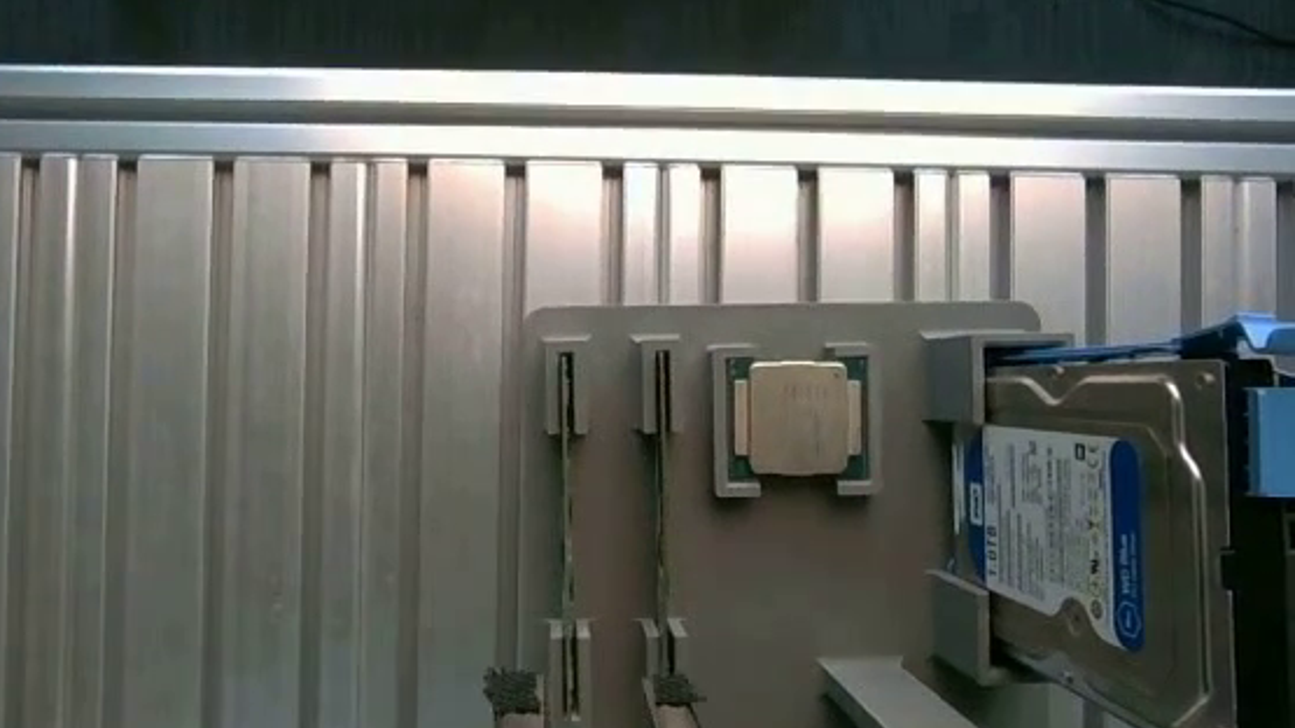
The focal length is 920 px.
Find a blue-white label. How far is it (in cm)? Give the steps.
Pixel: (1048, 500)
Edges: (1051, 432), (1051, 612)
Size in the image = 612 - 432 = 180 px
Real size ≈ 5.7 cm
Distance = focal length * real size / size in the image = 920 * 5.7 / 180 = 29.1 cm
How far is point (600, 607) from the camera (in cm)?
36.2
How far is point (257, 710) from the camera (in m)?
0.366
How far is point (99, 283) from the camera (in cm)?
37.3
